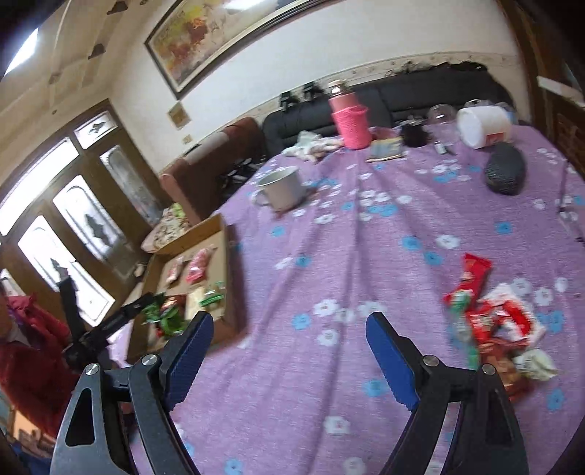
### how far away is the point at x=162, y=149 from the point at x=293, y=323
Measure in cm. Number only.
326.7

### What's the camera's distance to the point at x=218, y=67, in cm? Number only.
143.4

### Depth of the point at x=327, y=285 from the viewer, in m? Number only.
0.253

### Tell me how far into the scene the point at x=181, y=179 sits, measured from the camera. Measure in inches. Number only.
50.1

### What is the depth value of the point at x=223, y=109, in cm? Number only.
179.8

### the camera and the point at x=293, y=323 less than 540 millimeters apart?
yes

